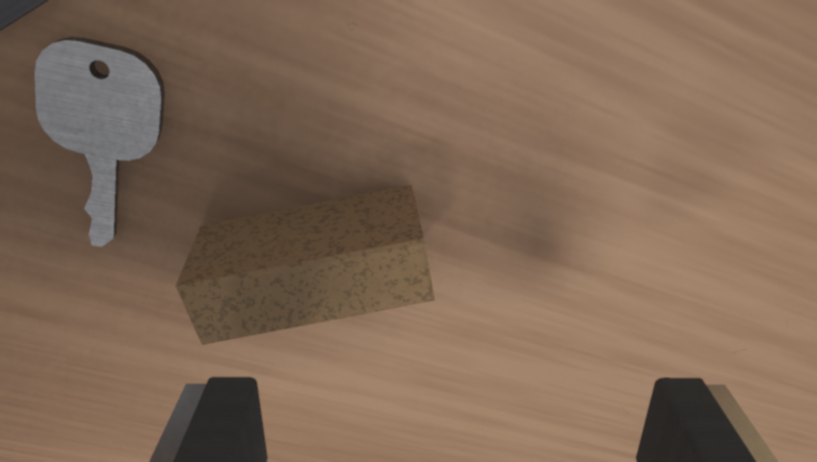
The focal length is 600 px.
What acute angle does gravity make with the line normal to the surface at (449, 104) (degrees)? about 0 degrees
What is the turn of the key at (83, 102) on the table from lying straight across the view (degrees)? about 75 degrees
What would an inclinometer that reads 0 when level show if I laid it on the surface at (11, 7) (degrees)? about 0 degrees
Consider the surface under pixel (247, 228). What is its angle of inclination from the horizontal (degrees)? about 90 degrees
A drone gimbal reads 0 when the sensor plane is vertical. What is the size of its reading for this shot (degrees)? about 59 degrees
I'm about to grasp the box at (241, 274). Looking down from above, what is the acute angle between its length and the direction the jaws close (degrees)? about 10 degrees
